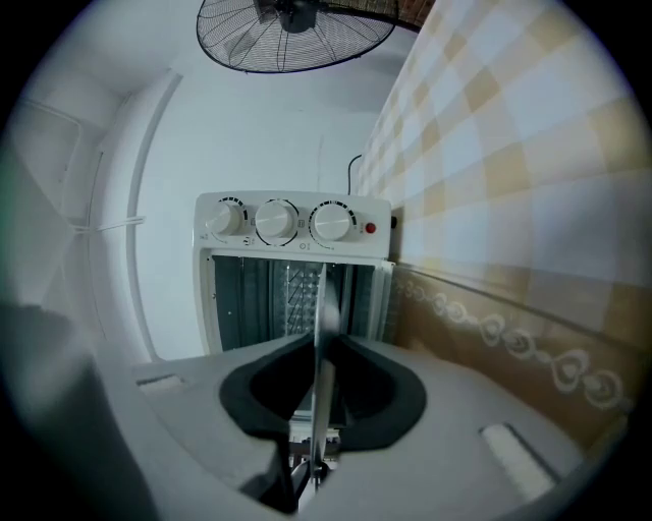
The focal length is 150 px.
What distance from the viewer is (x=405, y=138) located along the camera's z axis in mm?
165

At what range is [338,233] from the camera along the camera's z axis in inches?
6.17

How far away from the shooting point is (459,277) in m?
0.094

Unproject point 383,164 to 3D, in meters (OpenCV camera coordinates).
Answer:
(0.106, -0.183, 0.252)

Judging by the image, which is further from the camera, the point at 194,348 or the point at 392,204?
the point at 194,348

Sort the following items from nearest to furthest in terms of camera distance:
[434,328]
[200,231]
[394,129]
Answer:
[434,328] < [200,231] < [394,129]

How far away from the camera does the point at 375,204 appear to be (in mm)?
172

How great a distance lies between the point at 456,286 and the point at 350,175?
47.9 cm

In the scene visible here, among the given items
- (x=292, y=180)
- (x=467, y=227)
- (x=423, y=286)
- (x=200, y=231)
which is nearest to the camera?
(x=467, y=227)

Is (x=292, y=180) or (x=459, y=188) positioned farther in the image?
(x=292, y=180)

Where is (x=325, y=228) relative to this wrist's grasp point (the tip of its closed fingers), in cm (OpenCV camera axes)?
(0.5, -8.7, 5.0)

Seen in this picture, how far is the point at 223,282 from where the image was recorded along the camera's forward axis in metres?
0.200

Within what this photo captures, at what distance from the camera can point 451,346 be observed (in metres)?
0.090

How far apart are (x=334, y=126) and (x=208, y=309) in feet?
2.764

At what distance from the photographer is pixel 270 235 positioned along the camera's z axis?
0.155 meters

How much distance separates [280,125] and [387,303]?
0.869 m

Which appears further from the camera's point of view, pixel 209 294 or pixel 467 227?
pixel 209 294

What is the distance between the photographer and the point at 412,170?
160 mm

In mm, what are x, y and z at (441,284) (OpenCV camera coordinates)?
(98, 20, 113)

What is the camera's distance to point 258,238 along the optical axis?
166 millimetres

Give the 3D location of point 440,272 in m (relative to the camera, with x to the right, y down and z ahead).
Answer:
(0.099, 0.010, 0.116)

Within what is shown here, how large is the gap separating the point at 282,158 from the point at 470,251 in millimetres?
758

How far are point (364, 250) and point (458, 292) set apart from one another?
10.5 cm

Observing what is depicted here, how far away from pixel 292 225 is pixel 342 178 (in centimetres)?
57.0

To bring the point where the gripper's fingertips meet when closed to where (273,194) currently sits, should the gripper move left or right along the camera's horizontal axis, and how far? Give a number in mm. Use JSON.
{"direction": "left", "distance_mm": 55}

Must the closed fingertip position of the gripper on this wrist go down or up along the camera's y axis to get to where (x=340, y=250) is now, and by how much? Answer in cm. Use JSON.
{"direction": "up", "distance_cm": 6.5}

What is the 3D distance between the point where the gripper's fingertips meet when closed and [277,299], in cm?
35.3
